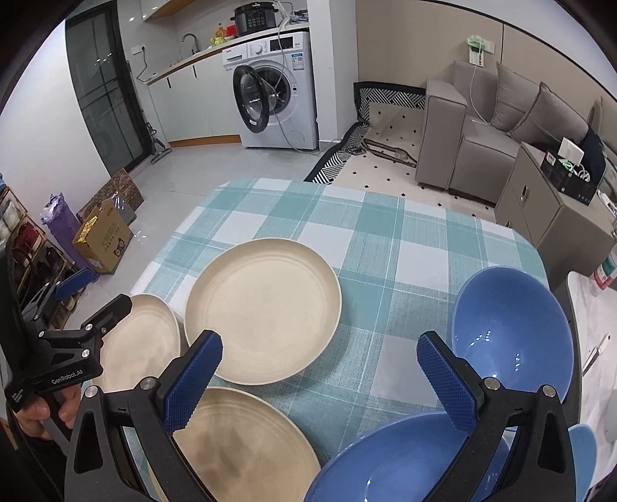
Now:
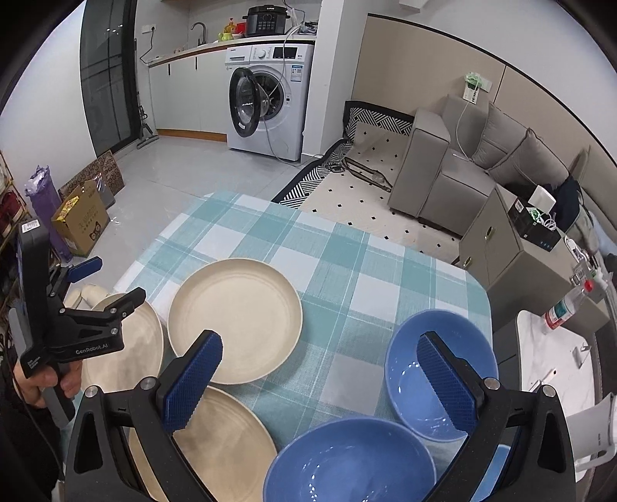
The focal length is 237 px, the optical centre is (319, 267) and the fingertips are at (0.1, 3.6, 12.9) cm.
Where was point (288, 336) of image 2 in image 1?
[325, 321]
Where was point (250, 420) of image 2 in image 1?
[285, 426]
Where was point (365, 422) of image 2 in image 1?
[425, 419]
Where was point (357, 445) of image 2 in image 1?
[419, 446]
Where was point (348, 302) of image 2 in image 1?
[392, 274]
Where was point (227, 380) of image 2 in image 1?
[255, 380]
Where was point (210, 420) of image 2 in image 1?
[238, 428]
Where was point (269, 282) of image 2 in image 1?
[299, 260]
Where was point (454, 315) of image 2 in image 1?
[518, 271]
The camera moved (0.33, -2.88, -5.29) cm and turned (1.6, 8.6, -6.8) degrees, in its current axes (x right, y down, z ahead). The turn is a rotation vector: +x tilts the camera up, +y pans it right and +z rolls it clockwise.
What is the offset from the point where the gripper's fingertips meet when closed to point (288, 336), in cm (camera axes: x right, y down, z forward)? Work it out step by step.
Match in image 1: (325, 321)
Lens distortion: too large to triangulate
Estimated depth ≈ 31.8 cm
Right of the camera ≈ -4.4 cm
Down from the camera ≈ 9.6 cm
From the fingertips = (right, down, depth) − fingertips = (-4.4, 9.6, 31.8) − (0.1, 3.6, 12.9) = (-4.5, 6.0, 18.9) cm
Between the fingers? no
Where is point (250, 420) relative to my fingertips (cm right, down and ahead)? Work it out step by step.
Match in image 1: (285, 426)
Lens distortion: too large to triangulate
Estimated depth ≈ 22.7 cm
Right of the camera ≈ -8.0 cm
Down from the camera ≈ 17.9 cm
From the fingertips = (right, down, depth) − fingertips = (-8.0, 17.9, 22.7) − (0.1, 3.6, 12.9) = (-8.1, 14.3, 9.8) cm
Between the fingers? no
